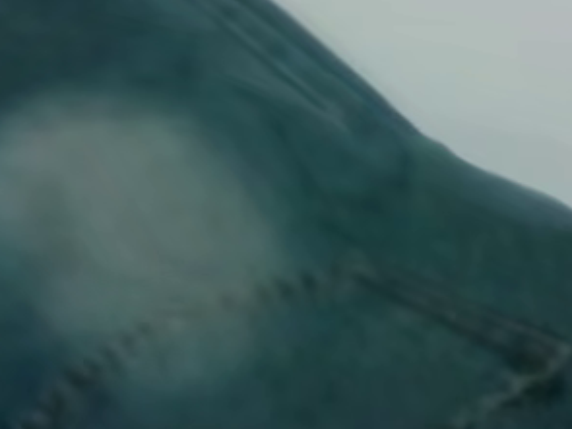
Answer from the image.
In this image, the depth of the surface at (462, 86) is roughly 43.4 centimetres.
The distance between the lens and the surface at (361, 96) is 43.4 centimetres.
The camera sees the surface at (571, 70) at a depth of 43.2 centimetres.
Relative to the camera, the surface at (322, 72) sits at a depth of 44.4 centimetres.
